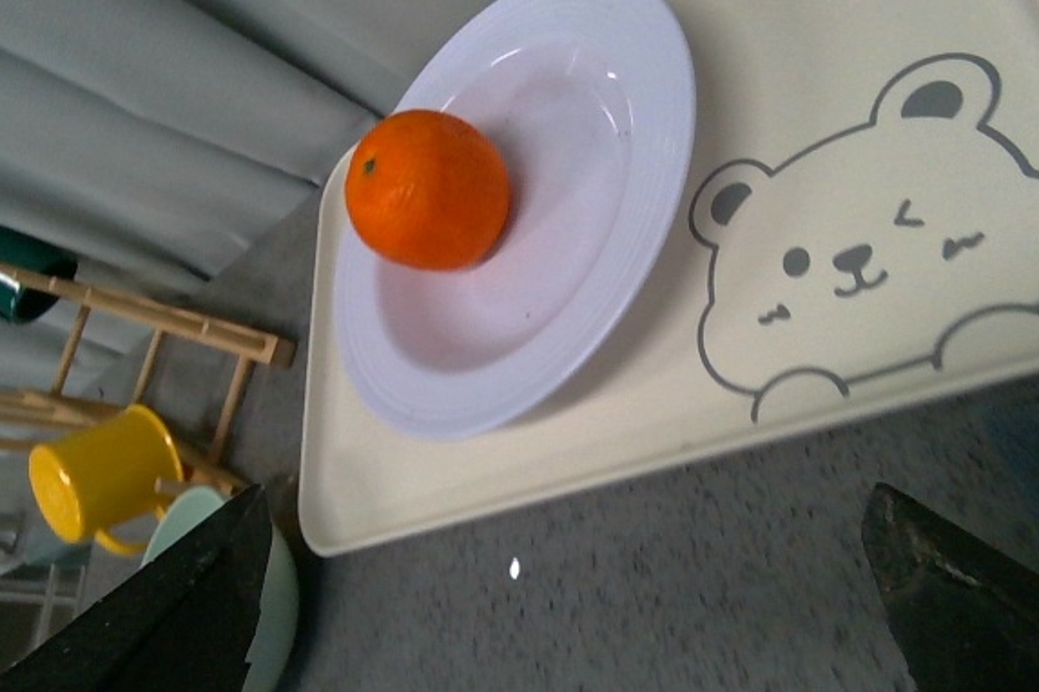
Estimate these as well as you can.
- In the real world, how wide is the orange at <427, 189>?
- ~7.8cm.
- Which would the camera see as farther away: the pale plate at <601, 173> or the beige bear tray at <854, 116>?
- The pale plate.
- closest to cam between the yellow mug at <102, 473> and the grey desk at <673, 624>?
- The grey desk.
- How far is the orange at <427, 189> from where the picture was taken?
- ~31.5cm.
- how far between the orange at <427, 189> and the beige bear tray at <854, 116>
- ~16.8cm.
